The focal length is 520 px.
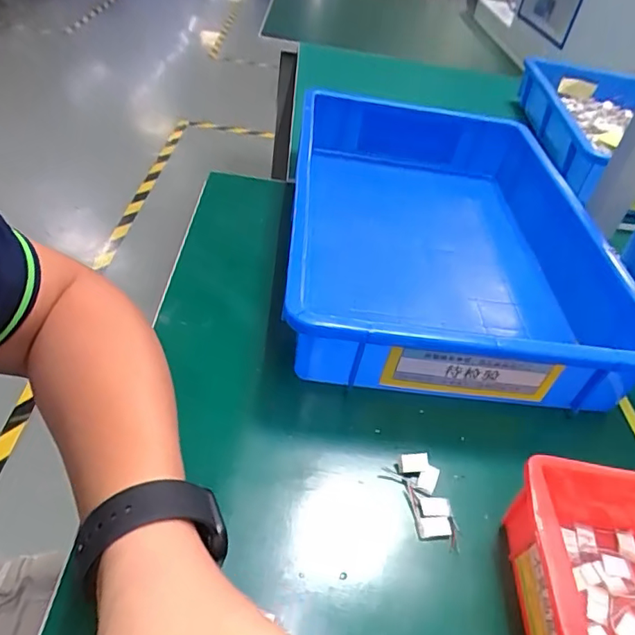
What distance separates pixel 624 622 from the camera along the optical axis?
0.293 metres

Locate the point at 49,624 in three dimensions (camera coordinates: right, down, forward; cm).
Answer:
(-12.2, 14.0, 23.8)

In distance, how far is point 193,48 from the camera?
72.62 inches

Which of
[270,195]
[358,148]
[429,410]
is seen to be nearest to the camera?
[429,410]

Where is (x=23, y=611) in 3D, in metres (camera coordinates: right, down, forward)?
(-0.241, 0.241, 0.429)

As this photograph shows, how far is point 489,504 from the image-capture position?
1.145 ft

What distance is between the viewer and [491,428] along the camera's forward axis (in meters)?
0.398

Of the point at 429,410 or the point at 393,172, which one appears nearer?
the point at 429,410

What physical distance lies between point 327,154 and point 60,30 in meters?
1.474

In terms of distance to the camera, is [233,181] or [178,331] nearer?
[178,331]

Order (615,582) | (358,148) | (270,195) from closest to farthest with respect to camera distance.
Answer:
(615,582) < (270,195) < (358,148)

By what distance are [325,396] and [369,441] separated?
4.9 centimetres

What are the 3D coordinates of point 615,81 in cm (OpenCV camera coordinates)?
(43.1, -34.1, 75.4)

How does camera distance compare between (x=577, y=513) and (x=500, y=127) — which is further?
(x=500, y=127)

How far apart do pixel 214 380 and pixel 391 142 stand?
388mm

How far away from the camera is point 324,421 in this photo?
0.379 m

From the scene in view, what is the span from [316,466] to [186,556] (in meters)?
0.145

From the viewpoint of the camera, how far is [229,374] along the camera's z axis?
0.395 metres

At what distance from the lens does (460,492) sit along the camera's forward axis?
0.352 m

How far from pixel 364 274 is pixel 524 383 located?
23.8 centimetres

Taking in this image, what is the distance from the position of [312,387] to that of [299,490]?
3.36 inches

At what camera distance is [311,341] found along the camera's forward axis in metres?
0.344

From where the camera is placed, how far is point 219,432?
358 mm
